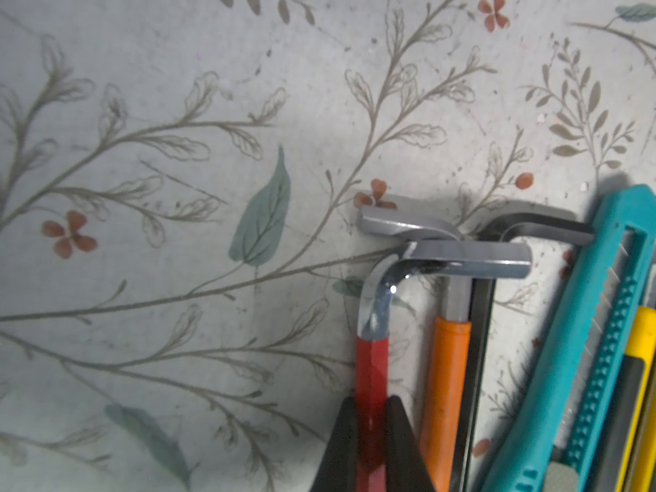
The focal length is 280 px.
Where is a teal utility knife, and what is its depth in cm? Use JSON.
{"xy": [524, 479], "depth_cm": 10.0}
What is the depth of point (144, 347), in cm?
8.4
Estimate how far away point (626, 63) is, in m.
0.11
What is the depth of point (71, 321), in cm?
7.9
